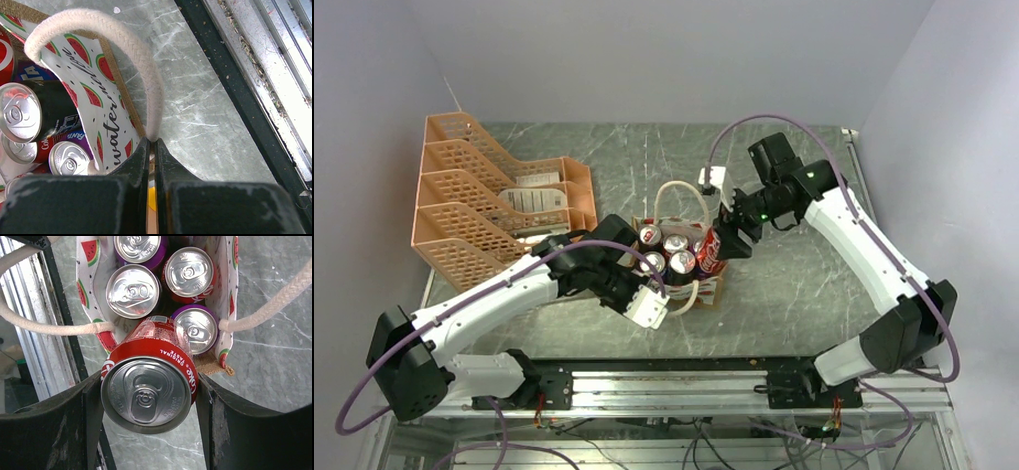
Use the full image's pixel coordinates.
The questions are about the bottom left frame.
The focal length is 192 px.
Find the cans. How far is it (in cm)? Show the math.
Pixel: (134, 290)
Endpoints: (106, 291), (160, 291)
Size in pixels = 160 - 106 = 54 px
Actual size ≈ 5.5 cm
Distance = focal length * actual size / size in pixels = 192 * 5.5 / 54 = 19.6 cm
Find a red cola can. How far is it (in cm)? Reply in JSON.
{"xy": [148, 382], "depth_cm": 11.5}
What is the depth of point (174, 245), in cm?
22.3
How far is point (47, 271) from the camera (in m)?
0.363
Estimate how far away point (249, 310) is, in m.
0.321
